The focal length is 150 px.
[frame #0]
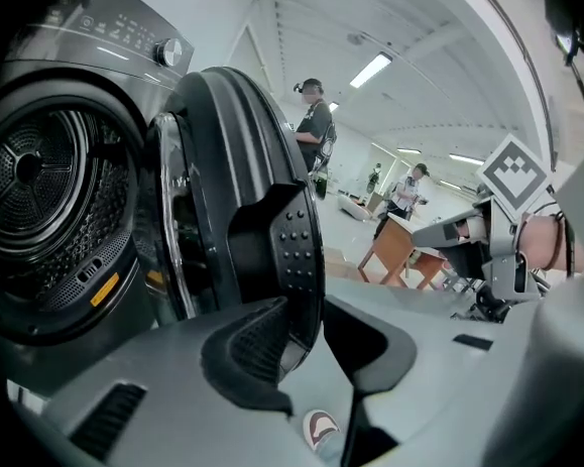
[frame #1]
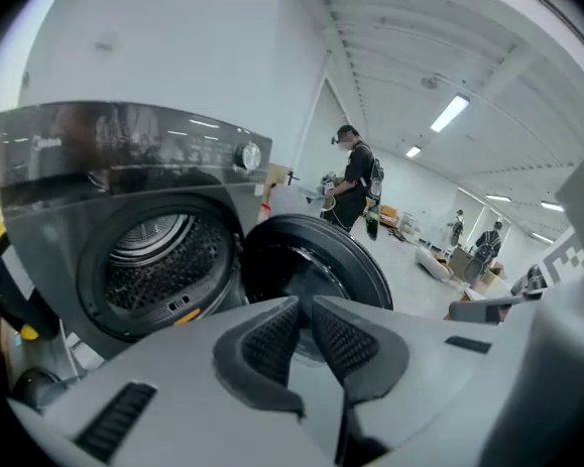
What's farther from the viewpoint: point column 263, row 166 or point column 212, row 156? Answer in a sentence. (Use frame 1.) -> Point column 263, row 166 is farther.
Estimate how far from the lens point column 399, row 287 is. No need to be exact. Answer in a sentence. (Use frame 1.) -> The depth is 1.9 m.
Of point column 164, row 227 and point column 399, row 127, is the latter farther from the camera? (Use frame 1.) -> yes
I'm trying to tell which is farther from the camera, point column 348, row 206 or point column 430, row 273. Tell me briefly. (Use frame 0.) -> Point column 348, row 206, I'd say.
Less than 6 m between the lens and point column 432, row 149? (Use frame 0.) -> yes
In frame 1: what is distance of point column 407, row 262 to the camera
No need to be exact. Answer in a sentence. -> It's 2.7 m away.
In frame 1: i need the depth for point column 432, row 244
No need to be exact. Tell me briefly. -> Roughly 4.3 m from the viewpoint.
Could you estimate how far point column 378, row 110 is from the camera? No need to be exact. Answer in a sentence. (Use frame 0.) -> It's roughly 2.9 m from the lens.
